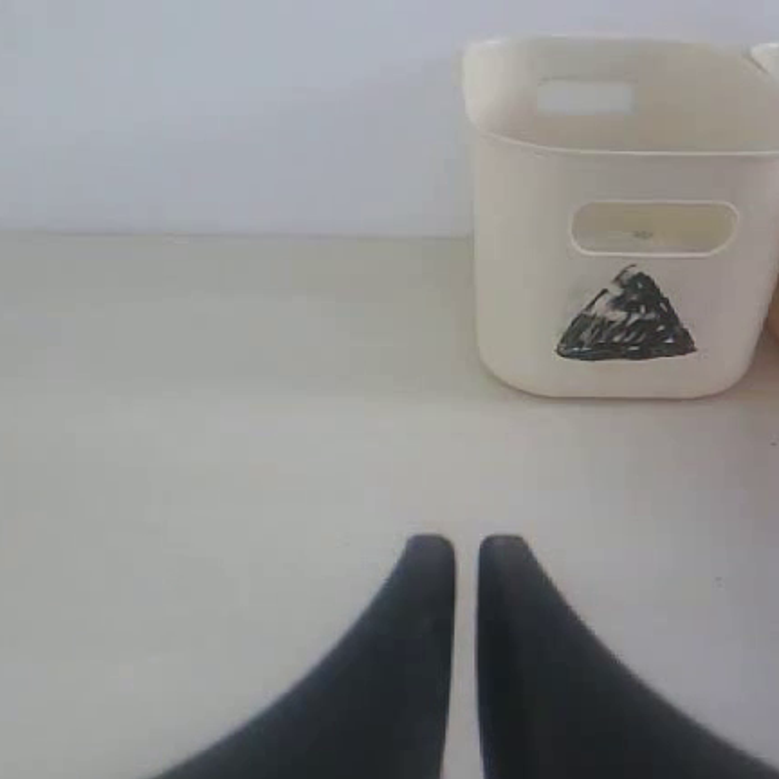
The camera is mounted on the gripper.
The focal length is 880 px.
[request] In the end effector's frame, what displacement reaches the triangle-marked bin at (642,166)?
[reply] Right by 7.1 cm / up by 2.8 cm / forward by 30.0 cm.
